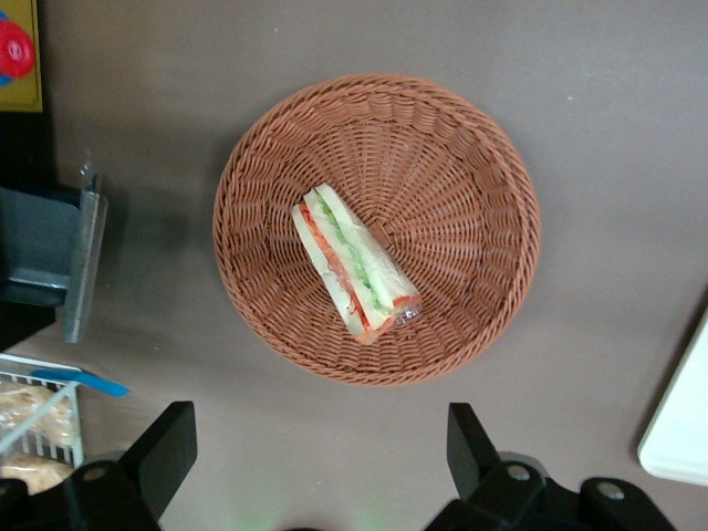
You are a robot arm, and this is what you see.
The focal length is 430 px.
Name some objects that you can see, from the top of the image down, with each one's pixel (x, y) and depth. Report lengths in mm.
- brown wicker basket: [441, 186]; 397 mm
- wrapped sandwich: [368, 291]; 339 mm
- blue plastic handle: [115, 389]; 542 mm
- wrapped bread: [19, 402]; 522 mm
- white plastic basket: [21, 438]; 578 mm
- white tray: [674, 446]; 488 mm
- wrapped bread: [40, 474]; 569 mm

